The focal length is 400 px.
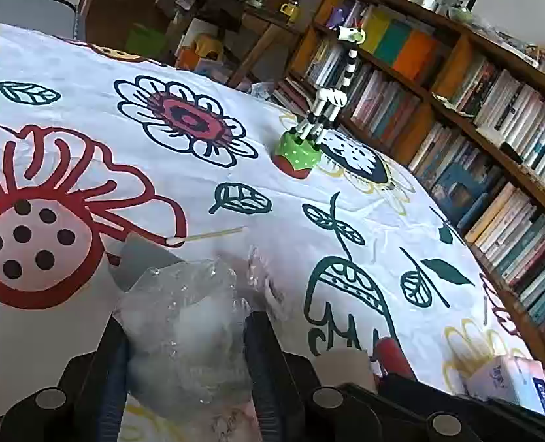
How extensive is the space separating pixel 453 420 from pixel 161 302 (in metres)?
0.080

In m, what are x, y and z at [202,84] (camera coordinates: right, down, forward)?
(-0.082, -0.169, 0.472)

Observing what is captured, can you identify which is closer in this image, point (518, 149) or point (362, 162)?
point (362, 162)

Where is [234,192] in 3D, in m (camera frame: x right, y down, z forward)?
(-0.031, -0.023, 0.329)

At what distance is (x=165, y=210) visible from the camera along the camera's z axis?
10.40 inches

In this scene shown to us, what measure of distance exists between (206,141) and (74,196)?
16.5cm

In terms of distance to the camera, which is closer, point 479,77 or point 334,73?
point 479,77

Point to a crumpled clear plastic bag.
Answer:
(184, 326)

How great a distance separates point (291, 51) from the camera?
1.795m

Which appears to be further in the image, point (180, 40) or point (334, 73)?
point (180, 40)

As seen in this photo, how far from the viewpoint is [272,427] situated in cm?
8.0

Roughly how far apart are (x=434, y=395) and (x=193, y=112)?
34.4 centimetres

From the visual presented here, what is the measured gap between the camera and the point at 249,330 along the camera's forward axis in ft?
0.362

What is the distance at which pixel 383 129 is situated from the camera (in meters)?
1.420

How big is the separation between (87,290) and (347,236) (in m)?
0.249

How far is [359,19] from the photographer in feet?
5.177

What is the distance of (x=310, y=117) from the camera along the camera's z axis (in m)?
0.390

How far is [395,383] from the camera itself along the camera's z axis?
0.655ft
